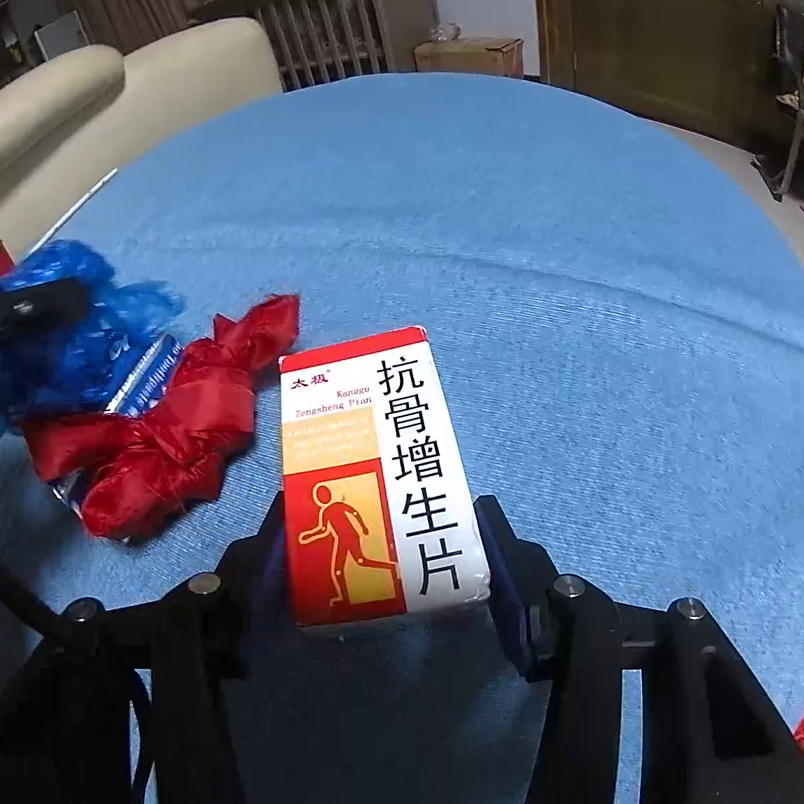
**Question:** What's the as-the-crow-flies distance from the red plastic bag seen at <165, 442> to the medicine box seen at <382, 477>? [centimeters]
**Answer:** About 8.4 cm.

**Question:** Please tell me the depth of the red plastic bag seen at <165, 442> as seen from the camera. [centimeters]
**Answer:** About 13.8 cm.

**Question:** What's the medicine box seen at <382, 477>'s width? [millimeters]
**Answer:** About 45 mm.

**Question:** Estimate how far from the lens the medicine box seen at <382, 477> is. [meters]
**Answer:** About 0.102 m.

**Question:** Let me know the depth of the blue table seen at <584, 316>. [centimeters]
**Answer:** About 18.0 cm.

